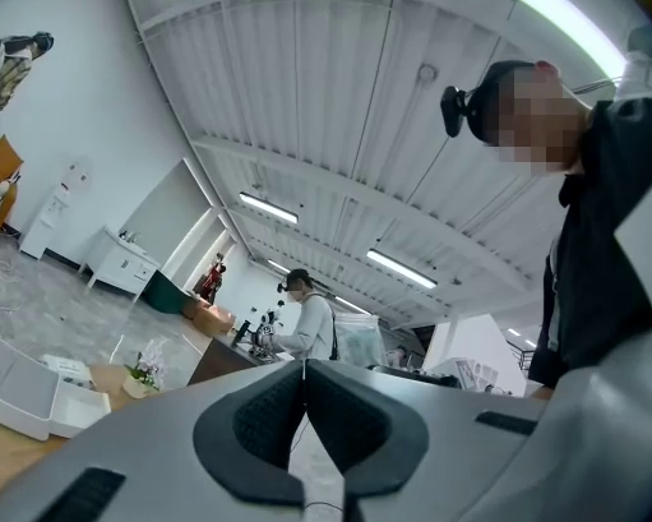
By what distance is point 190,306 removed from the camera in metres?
3.744

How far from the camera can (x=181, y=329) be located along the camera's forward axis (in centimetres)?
283.8

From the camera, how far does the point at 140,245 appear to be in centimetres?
261.8

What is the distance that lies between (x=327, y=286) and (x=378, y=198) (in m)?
3.831

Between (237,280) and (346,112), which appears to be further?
(237,280)

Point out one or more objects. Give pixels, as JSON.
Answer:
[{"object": "open box", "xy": [5, 389]}]

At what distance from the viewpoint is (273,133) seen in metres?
2.144

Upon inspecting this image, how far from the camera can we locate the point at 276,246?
5386 millimetres

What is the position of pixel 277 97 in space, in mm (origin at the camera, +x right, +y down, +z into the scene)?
(-473, -1770, 1684)

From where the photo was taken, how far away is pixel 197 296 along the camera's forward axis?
4.092 m

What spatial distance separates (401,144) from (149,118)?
3350mm

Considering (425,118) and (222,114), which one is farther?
(222,114)

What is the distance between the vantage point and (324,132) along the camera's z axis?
1.898 metres

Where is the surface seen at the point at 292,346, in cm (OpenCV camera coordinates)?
(-20.4, 54.6, 114.4)

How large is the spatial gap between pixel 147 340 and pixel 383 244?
3.683m

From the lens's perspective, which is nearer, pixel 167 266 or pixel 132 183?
pixel 132 183

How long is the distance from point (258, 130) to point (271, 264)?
13.375 feet

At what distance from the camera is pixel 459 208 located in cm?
195.2
